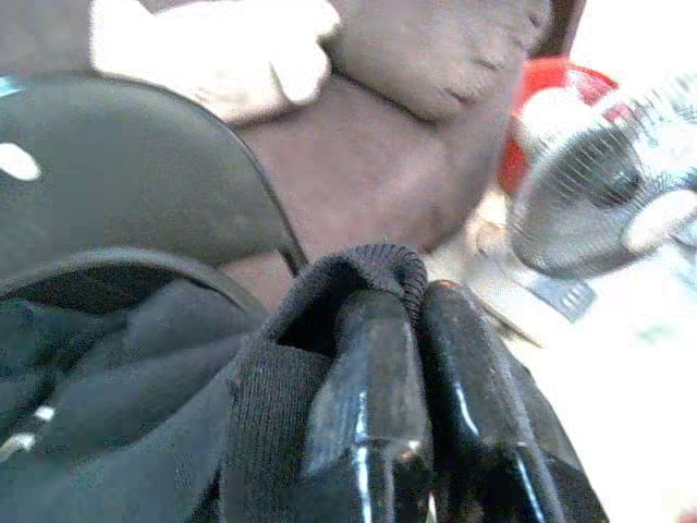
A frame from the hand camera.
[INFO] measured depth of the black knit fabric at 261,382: 77 mm
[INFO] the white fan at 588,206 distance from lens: 609 mm
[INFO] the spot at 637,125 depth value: 510 mm
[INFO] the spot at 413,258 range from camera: 96 mm
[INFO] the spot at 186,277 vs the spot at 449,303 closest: the spot at 449,303
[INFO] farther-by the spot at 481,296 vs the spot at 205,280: 691 mm
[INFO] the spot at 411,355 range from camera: 66 mm
